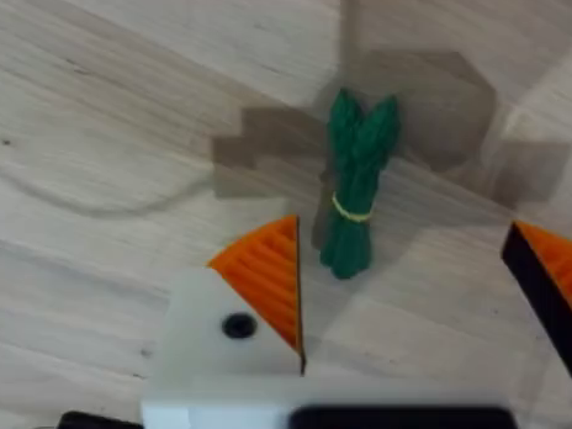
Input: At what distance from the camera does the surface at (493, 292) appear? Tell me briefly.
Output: I'd estimate 0.280 m.
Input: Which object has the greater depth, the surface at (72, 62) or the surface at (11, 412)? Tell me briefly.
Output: The surface at (11, 412) is deeper.
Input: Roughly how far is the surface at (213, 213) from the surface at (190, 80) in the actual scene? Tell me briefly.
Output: It's about 0.072 m.
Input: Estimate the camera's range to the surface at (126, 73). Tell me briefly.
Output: Around 0.202 m.
